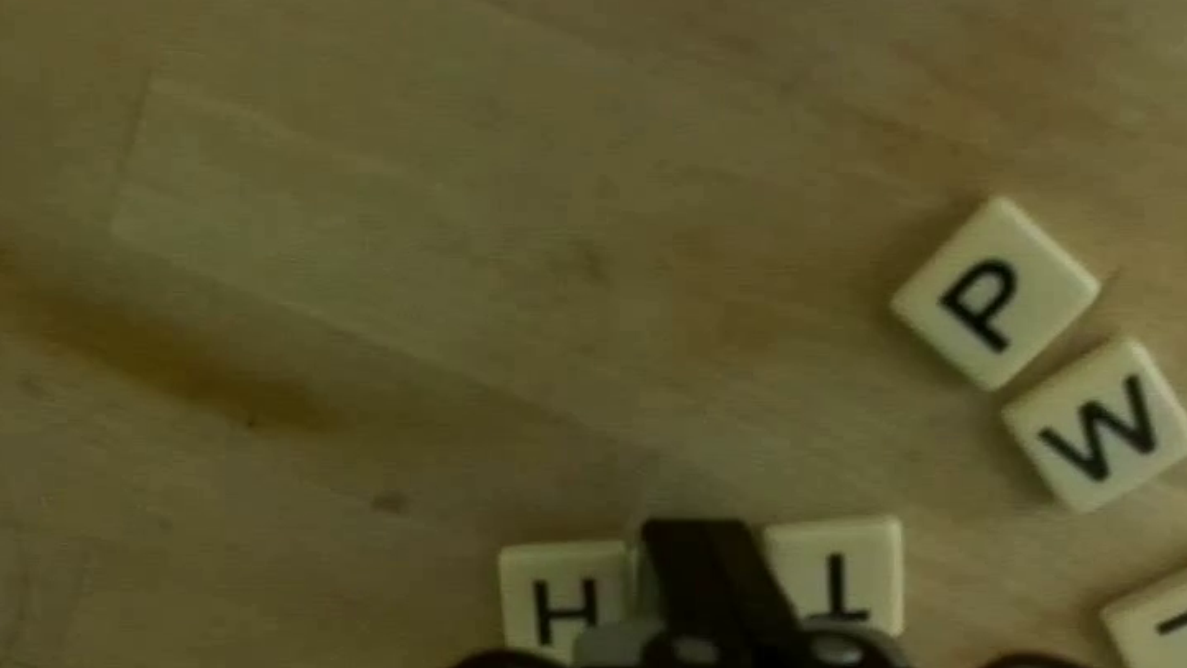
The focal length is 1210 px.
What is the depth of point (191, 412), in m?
0.173
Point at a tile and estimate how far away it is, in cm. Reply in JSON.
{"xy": [998, 292], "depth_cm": 15.3}
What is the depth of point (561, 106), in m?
0.152
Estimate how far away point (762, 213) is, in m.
0.156
